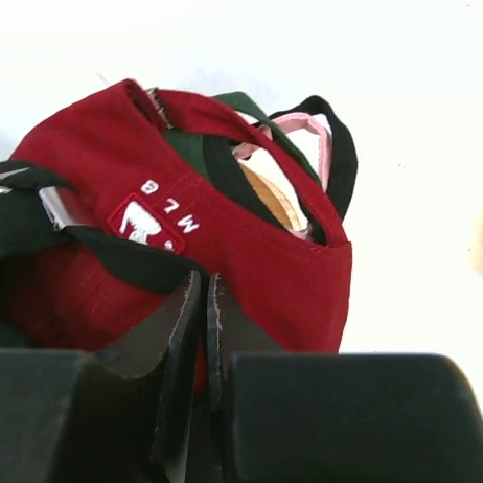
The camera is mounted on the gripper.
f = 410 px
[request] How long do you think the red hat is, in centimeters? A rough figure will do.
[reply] 14 centimetres
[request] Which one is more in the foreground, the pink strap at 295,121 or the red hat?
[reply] The red hat
